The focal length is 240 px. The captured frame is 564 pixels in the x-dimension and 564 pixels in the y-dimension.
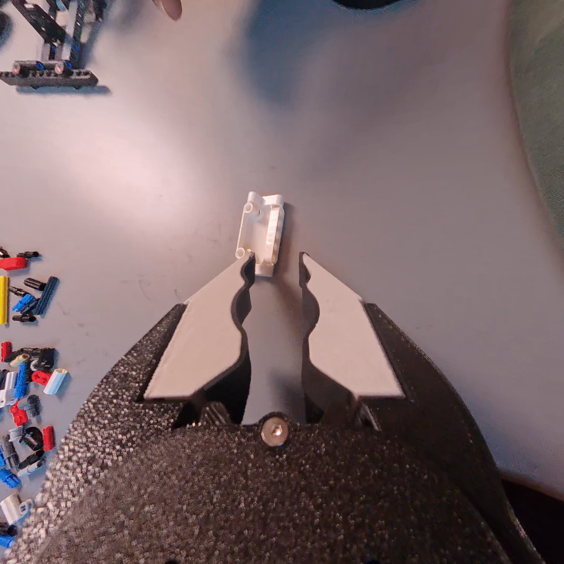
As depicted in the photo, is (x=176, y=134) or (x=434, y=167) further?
(x=176, y=134)

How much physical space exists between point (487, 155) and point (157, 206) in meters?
0.23

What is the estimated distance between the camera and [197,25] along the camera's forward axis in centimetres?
20.8

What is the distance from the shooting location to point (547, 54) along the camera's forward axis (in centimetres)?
12.6

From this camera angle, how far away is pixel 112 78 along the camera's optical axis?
0.700 feet

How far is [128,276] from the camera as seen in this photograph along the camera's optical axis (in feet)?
0.59

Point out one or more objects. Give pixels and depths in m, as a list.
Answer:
- white panel (260, 233): 0.164 m
- grey table (397, 183): 0.159 m

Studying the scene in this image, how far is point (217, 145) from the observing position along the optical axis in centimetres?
18.6

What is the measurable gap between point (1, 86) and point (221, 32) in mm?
230

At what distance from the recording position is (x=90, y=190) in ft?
0.65

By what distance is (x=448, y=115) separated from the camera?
0.525ft

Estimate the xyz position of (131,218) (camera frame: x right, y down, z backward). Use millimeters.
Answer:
(-119, -50, -188)

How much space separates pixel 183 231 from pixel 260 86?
13.1 centimetres

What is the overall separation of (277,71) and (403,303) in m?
0.20

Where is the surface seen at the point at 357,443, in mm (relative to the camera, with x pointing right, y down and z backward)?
(16, 34, -50)

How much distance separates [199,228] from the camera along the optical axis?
17.7cm

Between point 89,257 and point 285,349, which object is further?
point 89,257
